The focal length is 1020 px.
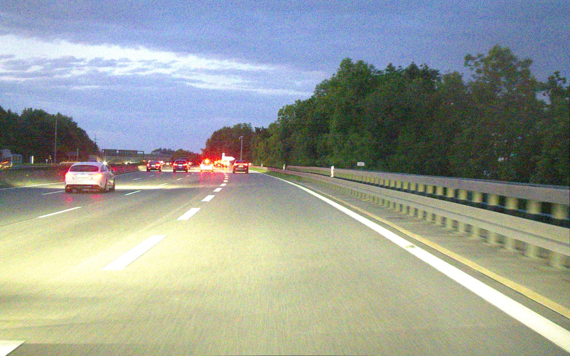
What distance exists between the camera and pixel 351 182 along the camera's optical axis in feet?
142

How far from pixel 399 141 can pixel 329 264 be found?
203 ft

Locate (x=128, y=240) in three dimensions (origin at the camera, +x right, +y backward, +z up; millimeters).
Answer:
(-2918, -19152, -1229)

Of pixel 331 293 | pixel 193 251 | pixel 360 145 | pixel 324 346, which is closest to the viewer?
pixel 324 346

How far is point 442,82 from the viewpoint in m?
76.0

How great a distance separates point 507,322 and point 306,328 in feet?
6.49

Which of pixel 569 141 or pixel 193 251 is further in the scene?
pixel 569 141

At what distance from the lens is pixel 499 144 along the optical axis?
7016 cm

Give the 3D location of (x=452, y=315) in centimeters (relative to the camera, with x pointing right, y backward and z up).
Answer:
(169, -1015, -140)

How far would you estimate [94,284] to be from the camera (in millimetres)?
12453

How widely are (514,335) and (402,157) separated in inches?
2496

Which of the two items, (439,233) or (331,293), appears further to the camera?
(439,233)

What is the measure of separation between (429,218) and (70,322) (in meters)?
16.6

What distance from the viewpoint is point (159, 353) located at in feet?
26.4

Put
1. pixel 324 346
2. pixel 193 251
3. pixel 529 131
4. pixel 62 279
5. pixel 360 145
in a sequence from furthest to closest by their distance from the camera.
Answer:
pixel 360 145
pixel 529 131
pixel 193 251
pixel 62 279
pixel 324 346

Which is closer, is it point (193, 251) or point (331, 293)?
point (331, 293)

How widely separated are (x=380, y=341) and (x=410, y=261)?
7.03 m

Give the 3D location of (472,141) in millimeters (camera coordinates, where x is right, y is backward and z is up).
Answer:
(13171, -70625, 2263)

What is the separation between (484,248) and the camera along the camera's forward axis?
56.1 ft

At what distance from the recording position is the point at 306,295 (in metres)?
11.6

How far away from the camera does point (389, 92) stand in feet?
244

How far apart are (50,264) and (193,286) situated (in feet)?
10.6

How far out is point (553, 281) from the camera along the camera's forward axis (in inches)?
490
